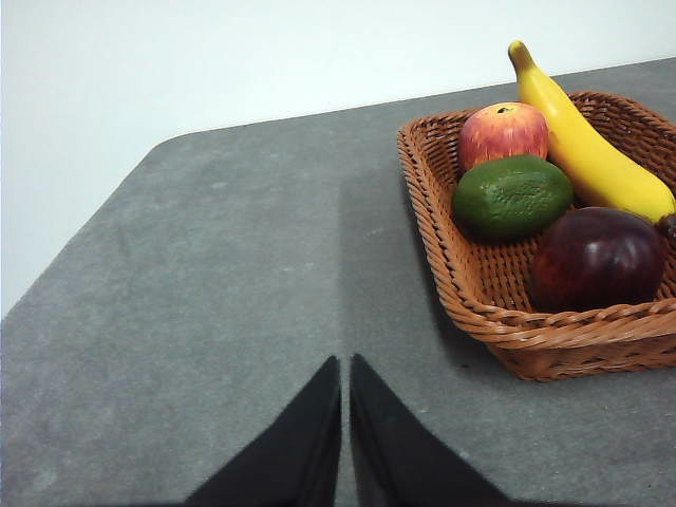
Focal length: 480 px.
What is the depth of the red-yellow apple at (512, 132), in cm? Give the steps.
True size ≈ 6.4 cm
Edge pixels: (459, 140), (546, 127)
Apparent size = √((546 - 459)² + (140 - 127)²) = 88 px
Depth = focal length × true size / apparent size = 480 × 6.4 / 88 = 34.9 cm
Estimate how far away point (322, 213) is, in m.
0.442
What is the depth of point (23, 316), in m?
0.374
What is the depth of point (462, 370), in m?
0.266
